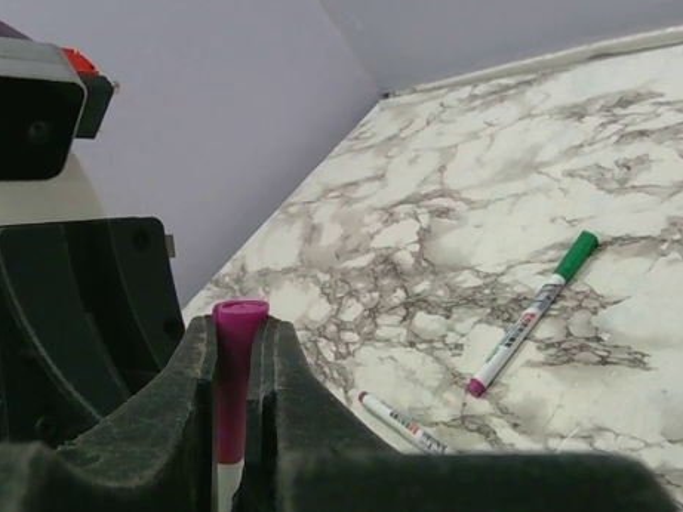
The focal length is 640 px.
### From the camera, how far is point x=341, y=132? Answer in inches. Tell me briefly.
Point x=341, y=132 has a depth from the camera of 37.2 in.

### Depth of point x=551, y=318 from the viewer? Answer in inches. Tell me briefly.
The distance between the lens and point x=551, y=318 is 16.9 in.

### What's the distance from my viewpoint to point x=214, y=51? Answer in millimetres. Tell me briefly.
Seen from the camera, point x=214, y=51 lies at a depth of 818 mm.

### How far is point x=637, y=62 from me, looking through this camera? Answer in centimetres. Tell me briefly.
The estimated depth of point x=637, y=62 from the camera is 60.3 cm.

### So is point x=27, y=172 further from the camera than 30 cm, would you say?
no

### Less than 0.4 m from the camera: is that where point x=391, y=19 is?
no

